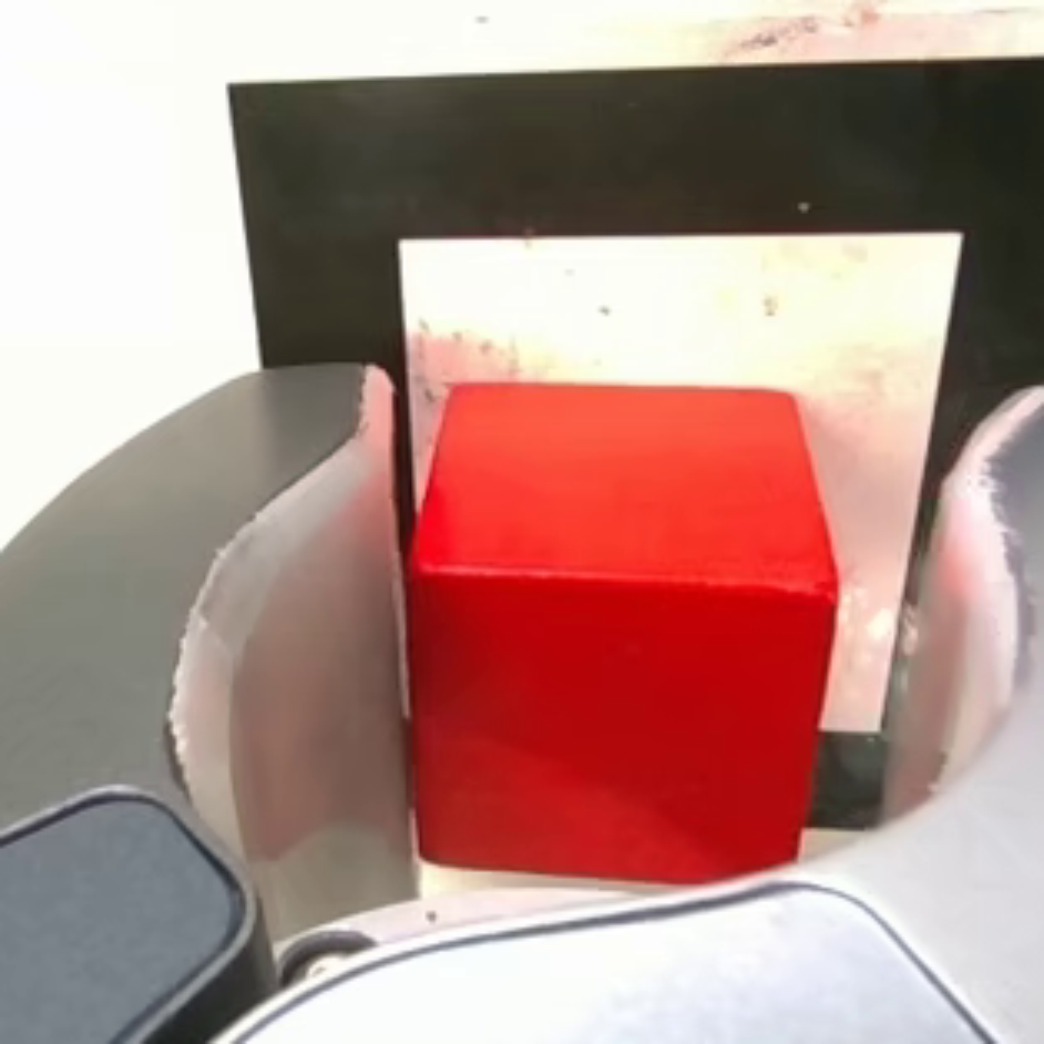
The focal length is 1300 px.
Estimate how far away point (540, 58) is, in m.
0.136
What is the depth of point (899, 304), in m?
0.144
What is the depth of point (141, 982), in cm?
6.4
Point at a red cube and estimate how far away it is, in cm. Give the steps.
Pixel: (626, 566)
Opposite edges: (412, 627), (834, 640)
Size in the image = √((834 - 412)² + (640 - 627)²) = 422 px
Actual size ≈ 3.9 cm
Distance from the camera = focal length · actual size / size in the image = 1300 · 3.9 / 422 = 12.0 cm
